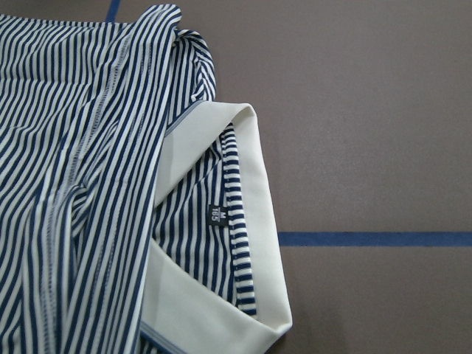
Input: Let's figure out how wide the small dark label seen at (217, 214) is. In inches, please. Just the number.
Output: 0.5
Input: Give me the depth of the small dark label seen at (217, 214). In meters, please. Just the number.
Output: 0.222
